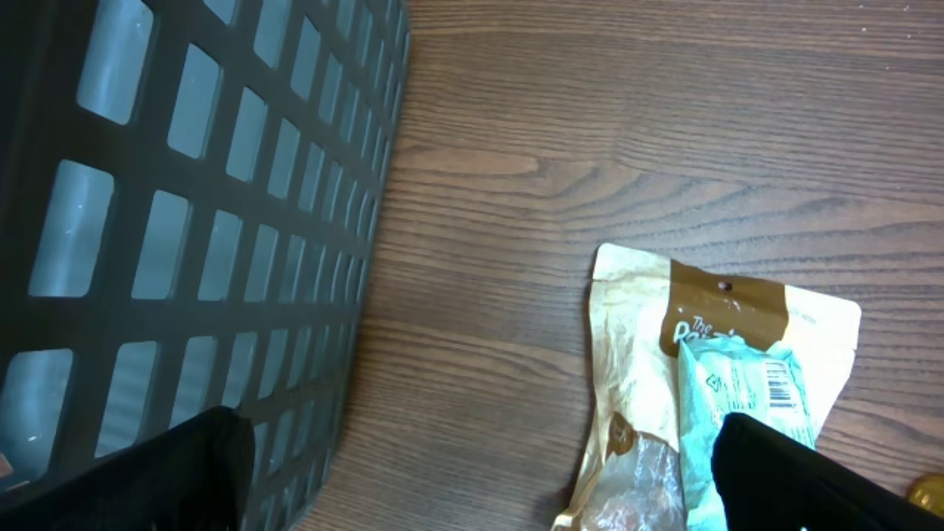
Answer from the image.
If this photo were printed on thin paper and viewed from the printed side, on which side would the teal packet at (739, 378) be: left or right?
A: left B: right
B
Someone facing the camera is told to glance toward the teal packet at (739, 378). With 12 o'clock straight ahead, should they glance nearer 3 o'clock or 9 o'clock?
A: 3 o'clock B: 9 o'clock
B
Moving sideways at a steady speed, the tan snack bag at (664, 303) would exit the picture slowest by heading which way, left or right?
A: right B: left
B
